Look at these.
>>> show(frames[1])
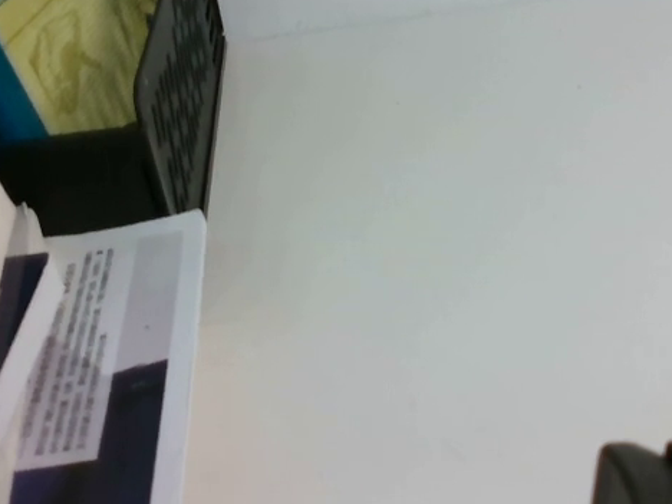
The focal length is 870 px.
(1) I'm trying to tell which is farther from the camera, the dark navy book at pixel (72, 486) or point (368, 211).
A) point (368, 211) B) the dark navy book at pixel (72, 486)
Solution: A
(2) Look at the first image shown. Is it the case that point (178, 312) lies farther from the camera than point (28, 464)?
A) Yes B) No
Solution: A
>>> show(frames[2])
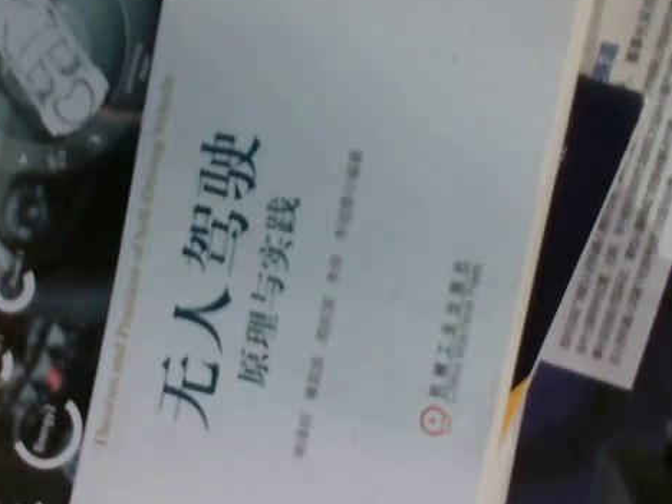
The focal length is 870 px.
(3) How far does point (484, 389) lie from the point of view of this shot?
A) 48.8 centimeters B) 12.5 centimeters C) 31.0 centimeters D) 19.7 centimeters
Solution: D
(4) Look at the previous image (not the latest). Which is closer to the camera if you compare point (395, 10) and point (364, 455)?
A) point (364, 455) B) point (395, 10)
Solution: A
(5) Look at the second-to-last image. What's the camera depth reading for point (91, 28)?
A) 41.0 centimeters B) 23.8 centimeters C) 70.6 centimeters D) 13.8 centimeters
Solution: A
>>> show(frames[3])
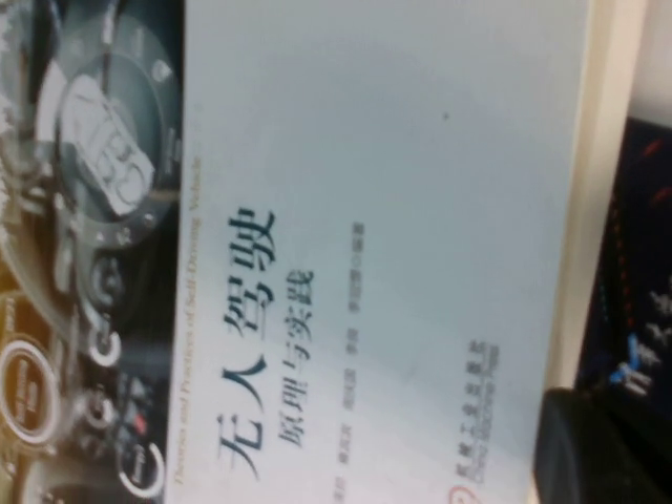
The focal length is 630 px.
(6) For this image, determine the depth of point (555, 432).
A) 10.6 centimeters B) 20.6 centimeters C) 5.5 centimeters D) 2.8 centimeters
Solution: A
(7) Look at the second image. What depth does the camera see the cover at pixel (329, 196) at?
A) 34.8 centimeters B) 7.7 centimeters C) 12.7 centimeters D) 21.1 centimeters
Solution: D
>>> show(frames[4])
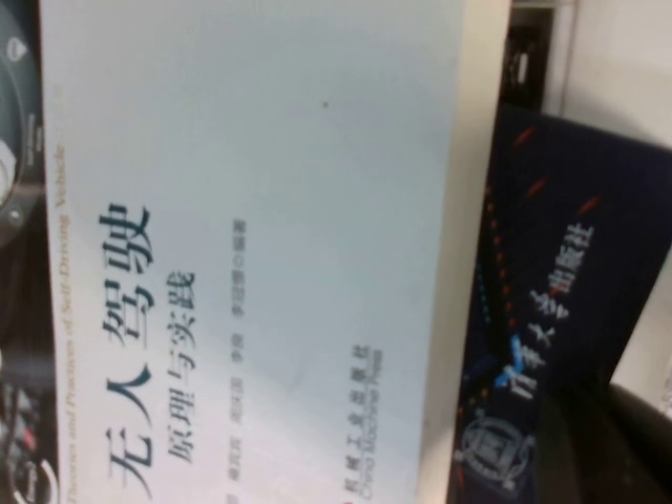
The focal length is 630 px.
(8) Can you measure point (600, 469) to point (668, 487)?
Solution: 1.0 centimeters
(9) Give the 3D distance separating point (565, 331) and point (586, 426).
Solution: 1.9 centimeters
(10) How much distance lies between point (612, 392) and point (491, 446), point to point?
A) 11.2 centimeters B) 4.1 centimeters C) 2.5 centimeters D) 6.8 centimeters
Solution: C
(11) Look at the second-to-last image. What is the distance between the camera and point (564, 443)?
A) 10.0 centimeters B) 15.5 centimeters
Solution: A
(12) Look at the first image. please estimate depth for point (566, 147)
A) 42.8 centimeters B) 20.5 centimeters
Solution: A
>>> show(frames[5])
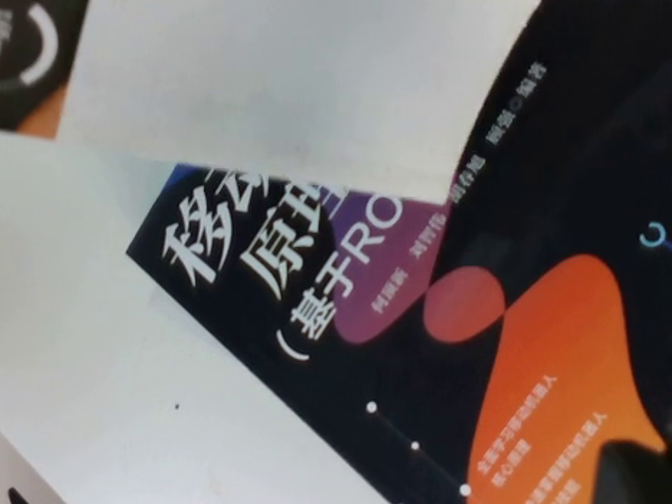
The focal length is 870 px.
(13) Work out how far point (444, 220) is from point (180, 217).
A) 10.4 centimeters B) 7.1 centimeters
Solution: A
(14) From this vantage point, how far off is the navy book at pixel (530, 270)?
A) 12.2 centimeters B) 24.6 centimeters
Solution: B
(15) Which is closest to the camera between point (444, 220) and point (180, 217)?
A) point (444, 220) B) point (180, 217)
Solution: A
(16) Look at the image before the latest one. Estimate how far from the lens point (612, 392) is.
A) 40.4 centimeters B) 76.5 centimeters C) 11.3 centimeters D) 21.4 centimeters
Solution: C
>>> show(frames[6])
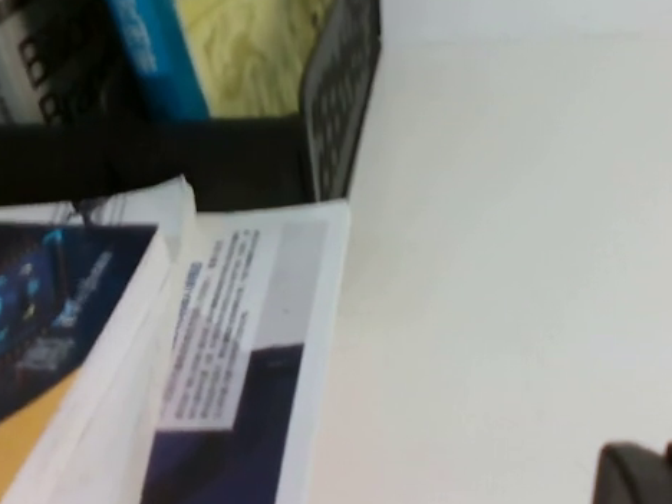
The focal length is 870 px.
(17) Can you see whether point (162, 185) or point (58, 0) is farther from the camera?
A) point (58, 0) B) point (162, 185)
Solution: A
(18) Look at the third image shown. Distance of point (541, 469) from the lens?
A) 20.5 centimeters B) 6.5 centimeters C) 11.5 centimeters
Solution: C
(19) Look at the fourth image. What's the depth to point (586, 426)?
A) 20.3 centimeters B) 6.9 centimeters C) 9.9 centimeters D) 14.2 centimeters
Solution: C
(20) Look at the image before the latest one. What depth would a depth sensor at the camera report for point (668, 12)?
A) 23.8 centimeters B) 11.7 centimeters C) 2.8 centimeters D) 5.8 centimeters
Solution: A
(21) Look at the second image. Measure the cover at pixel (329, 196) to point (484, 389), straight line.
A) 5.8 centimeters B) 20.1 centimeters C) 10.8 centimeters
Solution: A
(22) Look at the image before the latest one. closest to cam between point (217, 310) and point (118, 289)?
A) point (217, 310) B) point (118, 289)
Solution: A
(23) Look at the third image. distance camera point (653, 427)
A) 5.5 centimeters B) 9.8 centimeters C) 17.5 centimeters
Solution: B
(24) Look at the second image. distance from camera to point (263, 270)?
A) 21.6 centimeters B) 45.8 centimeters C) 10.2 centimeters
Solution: A
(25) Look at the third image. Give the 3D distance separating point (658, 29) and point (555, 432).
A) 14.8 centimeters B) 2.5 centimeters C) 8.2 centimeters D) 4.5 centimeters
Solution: C
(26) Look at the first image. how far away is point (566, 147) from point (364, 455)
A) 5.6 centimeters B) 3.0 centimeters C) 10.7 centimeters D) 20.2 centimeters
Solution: D
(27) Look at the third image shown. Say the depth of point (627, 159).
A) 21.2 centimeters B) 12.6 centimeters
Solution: B
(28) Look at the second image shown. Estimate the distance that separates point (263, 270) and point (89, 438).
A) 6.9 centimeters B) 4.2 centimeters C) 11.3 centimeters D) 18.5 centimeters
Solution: A
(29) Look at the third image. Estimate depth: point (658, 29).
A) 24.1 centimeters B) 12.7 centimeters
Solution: B
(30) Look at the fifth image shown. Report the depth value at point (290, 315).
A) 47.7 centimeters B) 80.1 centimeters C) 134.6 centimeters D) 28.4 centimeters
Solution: D
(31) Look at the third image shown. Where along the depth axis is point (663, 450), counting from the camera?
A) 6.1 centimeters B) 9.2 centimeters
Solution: B
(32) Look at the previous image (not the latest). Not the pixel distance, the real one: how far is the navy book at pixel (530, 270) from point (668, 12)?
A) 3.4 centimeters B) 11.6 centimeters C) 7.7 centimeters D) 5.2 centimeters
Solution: C
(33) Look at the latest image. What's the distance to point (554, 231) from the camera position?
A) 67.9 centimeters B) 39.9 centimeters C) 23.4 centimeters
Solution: B
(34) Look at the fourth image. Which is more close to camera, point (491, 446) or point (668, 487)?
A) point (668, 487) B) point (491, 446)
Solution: A
